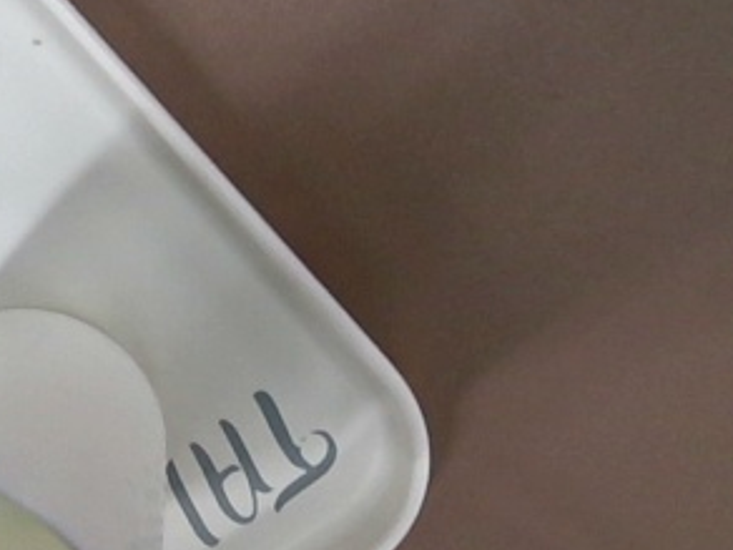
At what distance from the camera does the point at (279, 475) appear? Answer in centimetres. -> The point at (279, 475) lies at roughly 21.3 centimetres from the camera.
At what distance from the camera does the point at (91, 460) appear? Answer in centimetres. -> The point at (91, 460) lies at roughly 15.0 centimetres from the camera.
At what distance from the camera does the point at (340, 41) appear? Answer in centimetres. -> The point at (340, 41) lies at roughly 18.9 centimetres from the camera.
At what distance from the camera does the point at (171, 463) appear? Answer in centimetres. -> The point at (171, 463) lies at roughly 21.0 centimetres from the camera.
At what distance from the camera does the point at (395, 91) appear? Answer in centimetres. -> The point at (395, 91) lies at roughly 19.2 centimetres from the camera.
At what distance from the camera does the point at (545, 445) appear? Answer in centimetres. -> The point at (545, 445) lies at roughly 21.6 centimetres from the camera.
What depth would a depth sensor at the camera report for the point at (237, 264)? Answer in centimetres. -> The camera's distance to the point at (237, 264) comes out to 19.7 centimetres.
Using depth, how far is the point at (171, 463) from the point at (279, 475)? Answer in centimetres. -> The straight-line distance between the point at (171, 463) and the point at (279, 475) is 2.4 centimetres.
